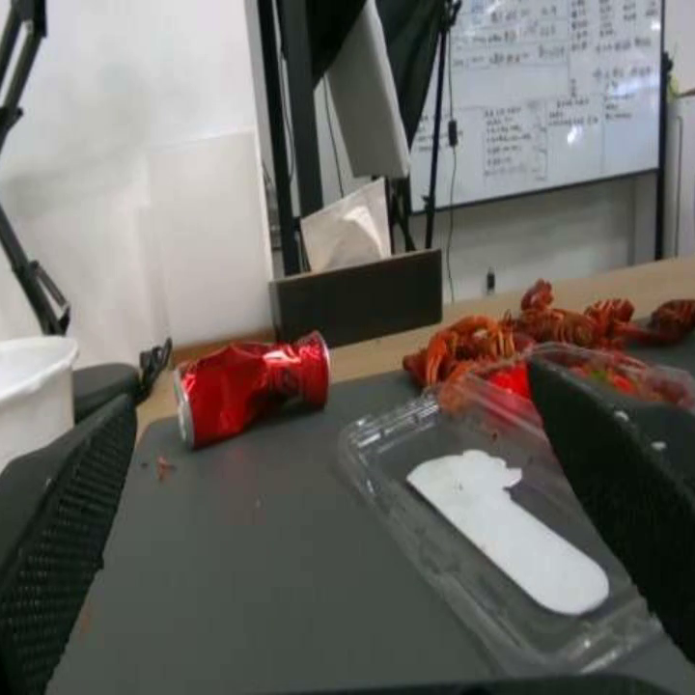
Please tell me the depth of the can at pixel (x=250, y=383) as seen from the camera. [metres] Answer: 0.411
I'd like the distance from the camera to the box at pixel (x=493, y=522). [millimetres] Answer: 253
